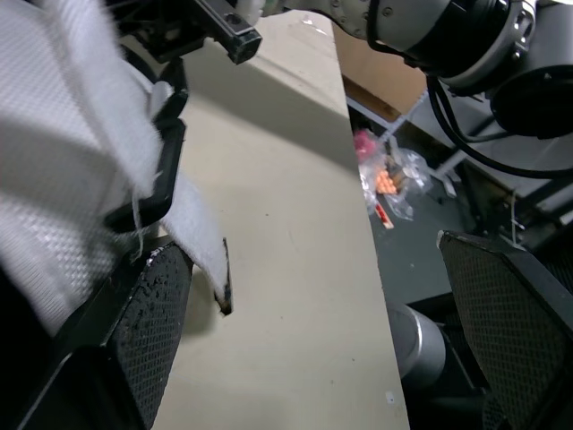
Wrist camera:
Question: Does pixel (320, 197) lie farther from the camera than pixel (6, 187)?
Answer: yes

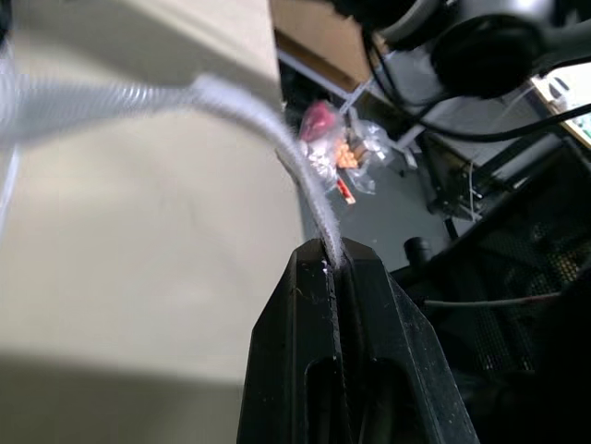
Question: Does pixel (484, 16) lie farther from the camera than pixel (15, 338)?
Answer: yes

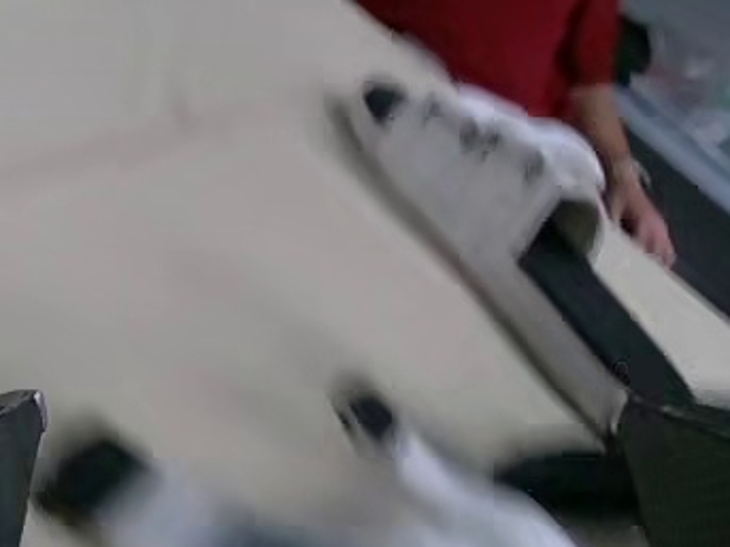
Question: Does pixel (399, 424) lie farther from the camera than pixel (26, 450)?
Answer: yes

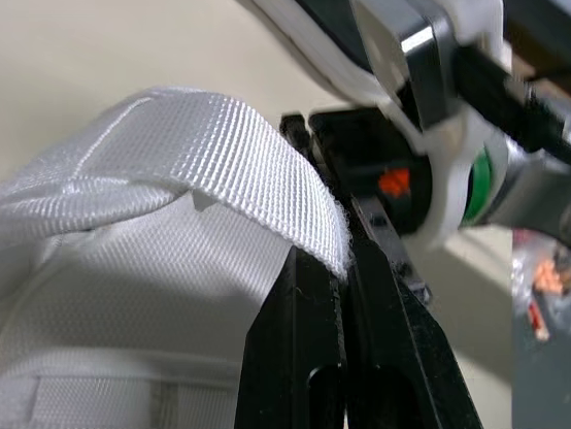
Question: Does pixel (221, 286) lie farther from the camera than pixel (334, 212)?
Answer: yes

